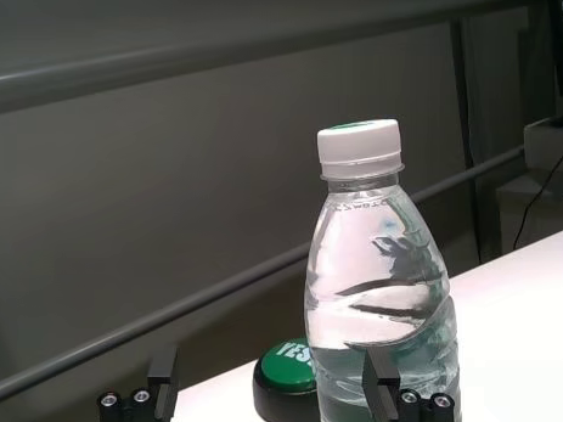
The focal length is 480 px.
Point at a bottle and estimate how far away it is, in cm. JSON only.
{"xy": [378, 286], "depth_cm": 17.5}
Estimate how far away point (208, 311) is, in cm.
97.4
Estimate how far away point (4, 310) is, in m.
0.783
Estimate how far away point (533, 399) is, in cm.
33.7
